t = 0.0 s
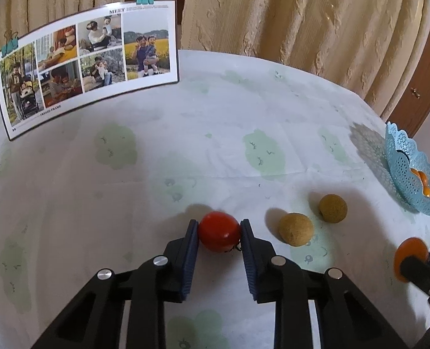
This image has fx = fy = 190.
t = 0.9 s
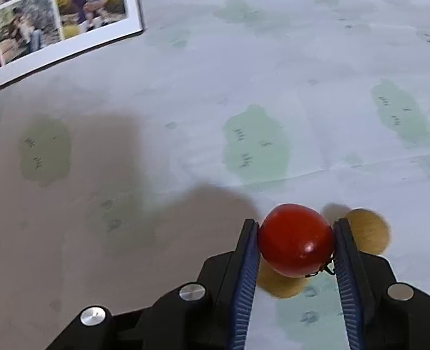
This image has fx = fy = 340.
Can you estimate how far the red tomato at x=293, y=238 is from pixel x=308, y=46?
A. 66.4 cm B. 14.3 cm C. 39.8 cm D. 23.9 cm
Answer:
D
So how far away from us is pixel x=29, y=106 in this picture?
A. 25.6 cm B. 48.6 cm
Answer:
A
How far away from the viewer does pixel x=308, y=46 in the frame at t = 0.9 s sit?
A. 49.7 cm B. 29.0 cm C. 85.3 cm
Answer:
B
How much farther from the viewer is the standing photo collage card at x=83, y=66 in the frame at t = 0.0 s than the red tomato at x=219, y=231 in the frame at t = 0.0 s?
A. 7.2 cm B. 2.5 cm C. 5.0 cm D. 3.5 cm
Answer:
A
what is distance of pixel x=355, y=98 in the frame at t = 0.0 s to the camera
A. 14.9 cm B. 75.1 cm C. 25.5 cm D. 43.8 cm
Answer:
D
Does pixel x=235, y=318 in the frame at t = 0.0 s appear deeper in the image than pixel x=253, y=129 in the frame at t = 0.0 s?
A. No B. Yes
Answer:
A
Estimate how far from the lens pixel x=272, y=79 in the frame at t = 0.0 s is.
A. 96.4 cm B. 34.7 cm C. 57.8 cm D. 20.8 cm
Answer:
B
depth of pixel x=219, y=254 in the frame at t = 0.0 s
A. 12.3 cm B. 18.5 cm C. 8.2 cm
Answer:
A
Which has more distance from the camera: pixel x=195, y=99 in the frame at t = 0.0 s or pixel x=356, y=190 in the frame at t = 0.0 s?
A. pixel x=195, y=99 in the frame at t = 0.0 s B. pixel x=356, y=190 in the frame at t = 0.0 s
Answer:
A
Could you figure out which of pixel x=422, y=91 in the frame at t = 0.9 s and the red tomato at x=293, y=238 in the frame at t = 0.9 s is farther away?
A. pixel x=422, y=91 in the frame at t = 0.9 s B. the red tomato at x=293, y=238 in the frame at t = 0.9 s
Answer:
A
